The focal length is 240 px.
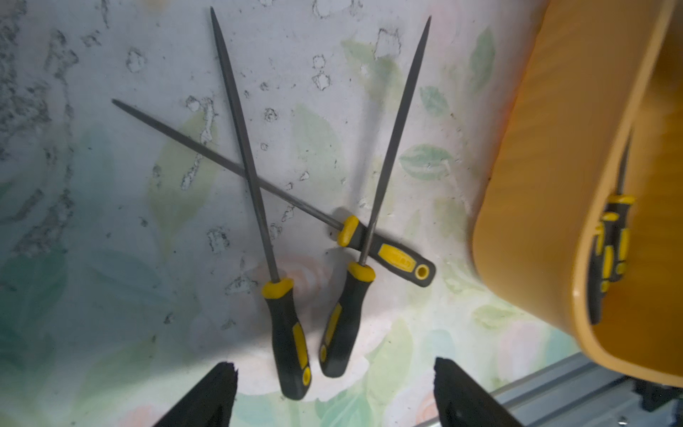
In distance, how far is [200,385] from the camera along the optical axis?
76 mm

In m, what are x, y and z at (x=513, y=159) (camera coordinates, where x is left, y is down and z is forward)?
(-0.100, -0.034, 0.133)

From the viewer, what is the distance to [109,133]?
10.0 centimetres

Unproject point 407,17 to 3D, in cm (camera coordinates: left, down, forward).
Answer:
(-3.8, -10.2, 12.7)

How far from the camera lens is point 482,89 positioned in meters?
0.144

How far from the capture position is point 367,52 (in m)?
0.124

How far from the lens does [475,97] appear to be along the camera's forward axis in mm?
143

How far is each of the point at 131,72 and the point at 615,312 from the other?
31.7 centimetres

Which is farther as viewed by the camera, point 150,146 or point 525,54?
point 525,54

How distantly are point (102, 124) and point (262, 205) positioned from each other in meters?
0.071

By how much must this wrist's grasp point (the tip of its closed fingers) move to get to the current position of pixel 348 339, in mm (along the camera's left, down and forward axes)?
(-7, 5, 29)

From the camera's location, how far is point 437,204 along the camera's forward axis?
14.6 cm

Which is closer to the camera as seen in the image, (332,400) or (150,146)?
(150,146)

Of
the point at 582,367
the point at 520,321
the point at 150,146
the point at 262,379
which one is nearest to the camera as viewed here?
the point at 150,146

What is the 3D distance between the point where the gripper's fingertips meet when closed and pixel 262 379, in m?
0.061

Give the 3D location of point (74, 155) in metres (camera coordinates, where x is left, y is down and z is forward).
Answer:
(0.107, -0.027, 0.098)

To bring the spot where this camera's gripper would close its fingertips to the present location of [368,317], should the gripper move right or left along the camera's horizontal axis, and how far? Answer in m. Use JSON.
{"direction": "right", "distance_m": 0.020}

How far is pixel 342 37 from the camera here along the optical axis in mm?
119

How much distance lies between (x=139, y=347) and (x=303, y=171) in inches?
4.39

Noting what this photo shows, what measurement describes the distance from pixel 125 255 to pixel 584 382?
1.152ft

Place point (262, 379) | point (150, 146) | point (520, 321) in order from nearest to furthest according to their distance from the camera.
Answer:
point (150, 146), point (262, 379), point (520, 321)

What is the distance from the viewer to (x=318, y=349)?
138mm

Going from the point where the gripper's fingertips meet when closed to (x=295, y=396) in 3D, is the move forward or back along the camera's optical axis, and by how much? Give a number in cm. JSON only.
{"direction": "forward", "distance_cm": 2.6}

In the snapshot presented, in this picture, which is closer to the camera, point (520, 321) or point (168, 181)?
point (168, 181)

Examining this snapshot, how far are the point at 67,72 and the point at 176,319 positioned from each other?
0.106 m

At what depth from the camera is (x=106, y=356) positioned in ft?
0.363

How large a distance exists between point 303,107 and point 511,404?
253 millimetres
